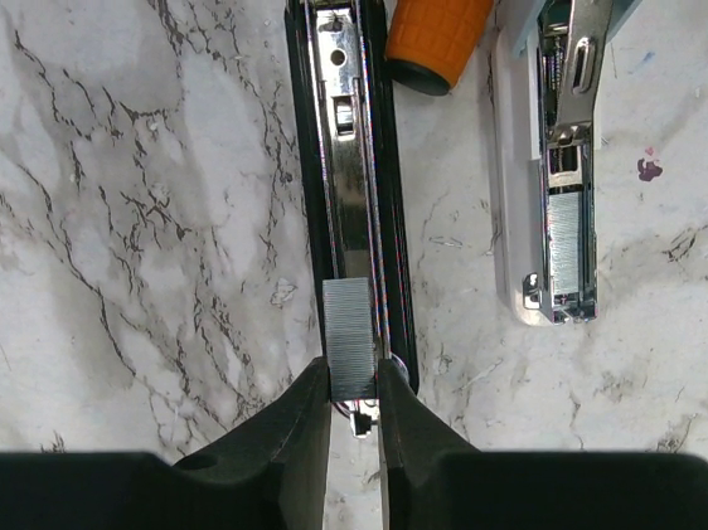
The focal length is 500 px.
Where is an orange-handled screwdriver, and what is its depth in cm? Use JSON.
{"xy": [436, 34], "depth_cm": 13.8}
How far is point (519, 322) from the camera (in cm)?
19.5
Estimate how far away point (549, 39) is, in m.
0.133
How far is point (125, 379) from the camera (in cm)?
19.8
